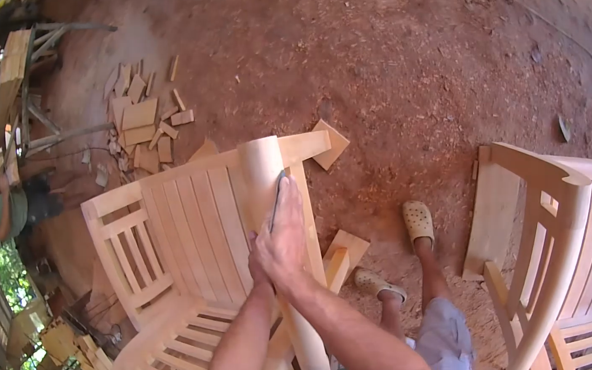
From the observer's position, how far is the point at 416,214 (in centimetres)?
96.0

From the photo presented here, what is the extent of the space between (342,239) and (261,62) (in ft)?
2.870

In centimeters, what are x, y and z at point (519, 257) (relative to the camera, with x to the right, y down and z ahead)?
(68.5, 19.0, 55.4)

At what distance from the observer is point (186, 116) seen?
4.156 feet

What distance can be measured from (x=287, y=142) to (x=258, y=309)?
0.424 metres

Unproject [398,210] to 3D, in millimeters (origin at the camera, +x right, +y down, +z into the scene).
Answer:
(427, 100, 1022)

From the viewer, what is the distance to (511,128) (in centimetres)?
76.0

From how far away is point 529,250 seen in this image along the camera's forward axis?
0.494 m

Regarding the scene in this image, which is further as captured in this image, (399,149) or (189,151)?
(189,151)

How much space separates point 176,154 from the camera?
54.53 inches

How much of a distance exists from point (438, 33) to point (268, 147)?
2.950ft

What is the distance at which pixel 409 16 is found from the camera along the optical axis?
2.678 feet

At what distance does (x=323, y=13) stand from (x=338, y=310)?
108.2cm

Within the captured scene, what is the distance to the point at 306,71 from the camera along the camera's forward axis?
1027 millimetres

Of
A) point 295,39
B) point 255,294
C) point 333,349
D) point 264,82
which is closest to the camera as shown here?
point 333,349

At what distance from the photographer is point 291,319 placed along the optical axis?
0.507m

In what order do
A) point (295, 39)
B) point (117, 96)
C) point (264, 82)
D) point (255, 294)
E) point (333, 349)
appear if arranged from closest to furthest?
point (333, 349) → point (255, 294) → point (295, 39) → point (264, 82) → point (117, 96)

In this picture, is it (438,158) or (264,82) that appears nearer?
(438,158)

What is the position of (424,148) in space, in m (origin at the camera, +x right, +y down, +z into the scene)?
(0.498, -0.160, 0.929)

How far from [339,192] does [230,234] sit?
0.505 meters

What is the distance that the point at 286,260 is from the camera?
1.211 ft

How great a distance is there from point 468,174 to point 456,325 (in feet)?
1.986

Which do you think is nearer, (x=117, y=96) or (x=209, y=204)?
(x=209, y=204)
